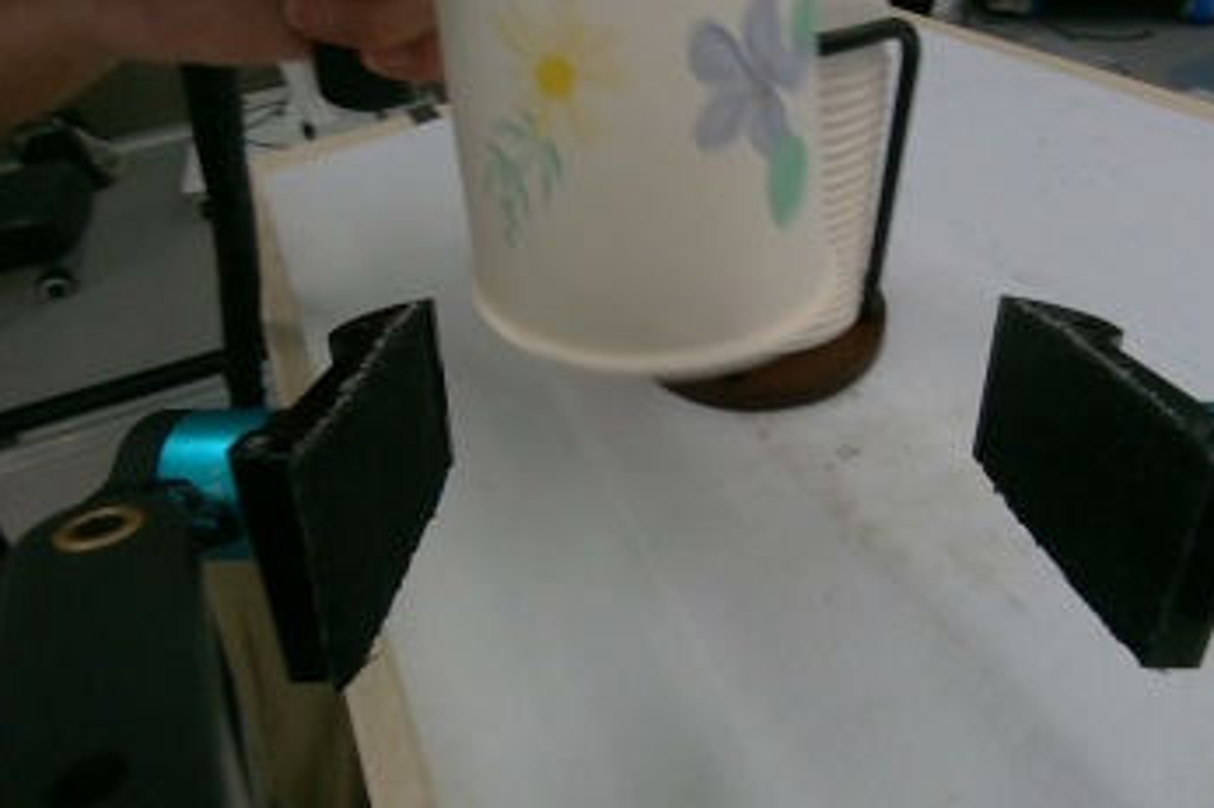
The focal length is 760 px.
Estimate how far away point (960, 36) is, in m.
0.582
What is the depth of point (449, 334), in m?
0.346
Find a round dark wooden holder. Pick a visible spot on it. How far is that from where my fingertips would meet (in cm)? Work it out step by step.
Where the fingertips would meet: pixel (713, 431), depth ≈ 11.2 cm
Round dark wooden holder: pixel (816, 372), depth ≈ 29.0 cm
Ahead = object depth − fingertip depth = 29.0 − 11.2 = 17.8 cm
Right of the fingertips ≈ 5.3 cm
Down from the fingertips ≈ -1.2 cm
Distance = √(ahead² + right² + down²) = √(17.8² + 5.3² + (-1.2)²) = 18.6 cm
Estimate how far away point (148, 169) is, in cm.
220.2
